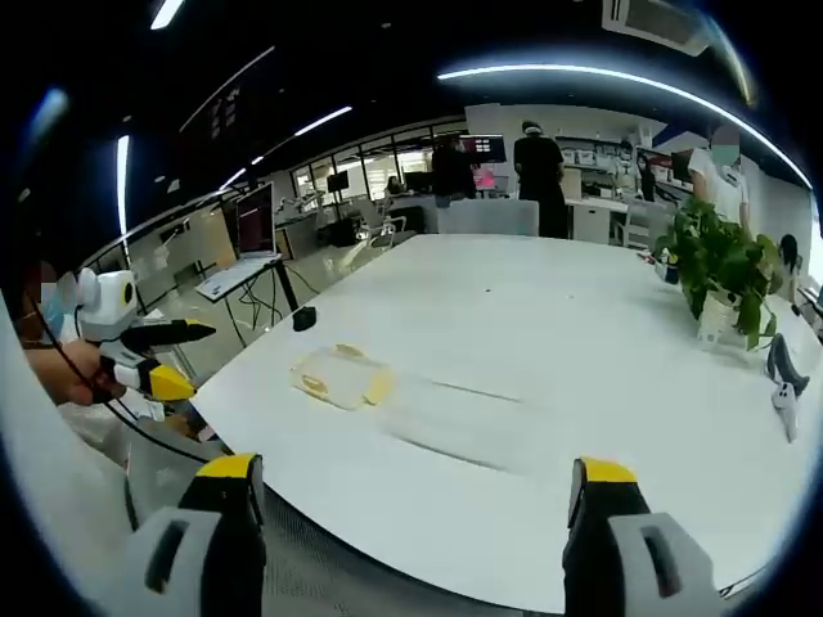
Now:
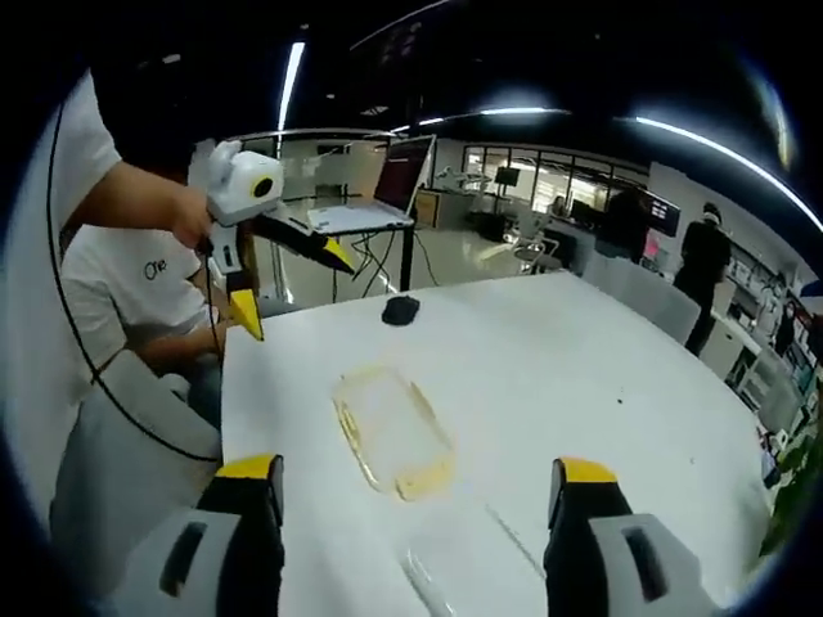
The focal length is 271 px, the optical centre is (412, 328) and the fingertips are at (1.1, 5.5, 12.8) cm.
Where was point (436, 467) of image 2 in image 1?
[382, 379]
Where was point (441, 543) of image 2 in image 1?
[413, 413]
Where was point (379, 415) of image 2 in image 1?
[329, 374]
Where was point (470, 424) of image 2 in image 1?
[389, 349]
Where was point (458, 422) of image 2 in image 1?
[381, 352]
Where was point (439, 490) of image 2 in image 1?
[392, 389]
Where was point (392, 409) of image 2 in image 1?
[335, 367]
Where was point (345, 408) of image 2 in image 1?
[306, 377]
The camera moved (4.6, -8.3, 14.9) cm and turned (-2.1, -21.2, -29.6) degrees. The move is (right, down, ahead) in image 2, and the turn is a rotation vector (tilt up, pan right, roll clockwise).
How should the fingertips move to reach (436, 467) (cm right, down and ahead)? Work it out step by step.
Match in image 1: (382, 379)
Lens distortion: too large to triangulate
Depth ≈ 27.7 cm
Right of the camera ≈ 2.8 cm
Down from the camera ≈ 15.8 cm
From the fingertips = (right, down, depth) − fingertips = (2.8, 15.8, 27.7) − (1.1, 5.5, 12.8) = (1.7, 10.3, 14.9) cm
Would the fingertips close on that exact spot? no
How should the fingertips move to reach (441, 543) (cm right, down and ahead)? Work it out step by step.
Match in image 1: (413, 413)
Lens distortion: too large to triangulate
Depth ≈ 20.0 cm
Right of the camera ≈ 2.8 cm
Down from the camera ≈ 20.8 cm
From the fingertips = (right, down, depth) − fingertips = (2.8, 20.8, 20.0) − (1.1, 5.5, 12.8) = (1.7, 15.3, 7.2) cm
Would the fingertips close on that exact spot? no
